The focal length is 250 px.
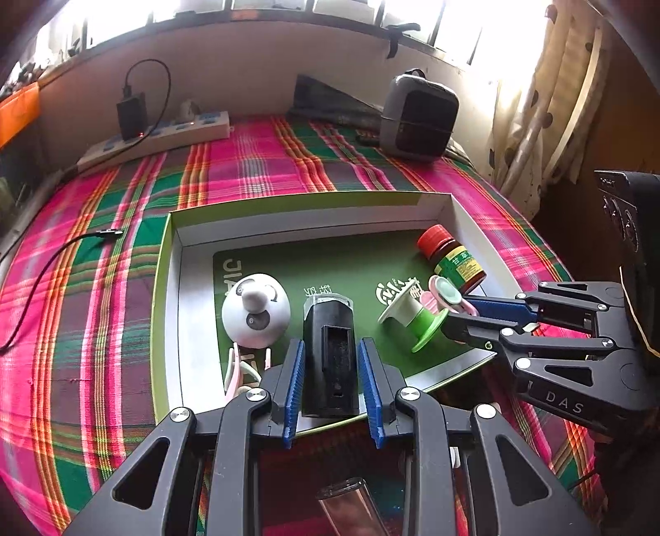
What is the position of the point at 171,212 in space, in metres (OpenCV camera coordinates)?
(-0.108, -0.047, 0.146)

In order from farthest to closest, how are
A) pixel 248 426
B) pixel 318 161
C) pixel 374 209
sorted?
pixel 318 161, pixel 374 209, pixel 248 426

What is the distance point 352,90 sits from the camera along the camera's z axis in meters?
0.392

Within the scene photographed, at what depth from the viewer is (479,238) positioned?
193 mm

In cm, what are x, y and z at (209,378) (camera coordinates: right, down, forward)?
(-6.5, 5.3, 11.9)

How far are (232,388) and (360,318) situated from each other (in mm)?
90

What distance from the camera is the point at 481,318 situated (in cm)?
13.1

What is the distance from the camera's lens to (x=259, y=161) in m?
0.265

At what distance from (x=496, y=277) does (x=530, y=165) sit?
488 mm

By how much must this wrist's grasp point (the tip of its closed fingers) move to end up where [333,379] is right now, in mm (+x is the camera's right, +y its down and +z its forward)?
(2, 11, -18)

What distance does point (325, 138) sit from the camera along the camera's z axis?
1.127ft

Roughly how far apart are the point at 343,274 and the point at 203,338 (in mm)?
103

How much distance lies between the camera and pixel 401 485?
10.1 centimetres

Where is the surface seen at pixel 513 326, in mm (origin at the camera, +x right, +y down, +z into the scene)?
(102, 25, 113)

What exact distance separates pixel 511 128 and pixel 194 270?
0.645m

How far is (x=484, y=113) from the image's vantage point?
494 mm

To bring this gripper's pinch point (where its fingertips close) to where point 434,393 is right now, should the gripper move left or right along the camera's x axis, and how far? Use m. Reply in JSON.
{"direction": "right", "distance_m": 0.065}

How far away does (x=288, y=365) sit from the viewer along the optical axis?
0.314 ft

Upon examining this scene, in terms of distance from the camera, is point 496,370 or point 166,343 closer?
point 166,343

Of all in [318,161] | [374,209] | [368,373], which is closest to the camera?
[368,373]

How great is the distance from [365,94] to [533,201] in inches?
19.09

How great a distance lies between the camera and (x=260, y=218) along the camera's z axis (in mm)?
175

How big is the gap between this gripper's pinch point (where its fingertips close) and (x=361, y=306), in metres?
0.045

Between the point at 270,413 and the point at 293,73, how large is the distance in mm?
490

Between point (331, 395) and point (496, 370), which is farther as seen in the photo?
point (496, 370)

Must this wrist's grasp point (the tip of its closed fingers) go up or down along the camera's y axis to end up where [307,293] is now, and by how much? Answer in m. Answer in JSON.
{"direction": "up", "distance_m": 0.026}

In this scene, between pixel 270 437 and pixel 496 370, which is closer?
pixel 270 437
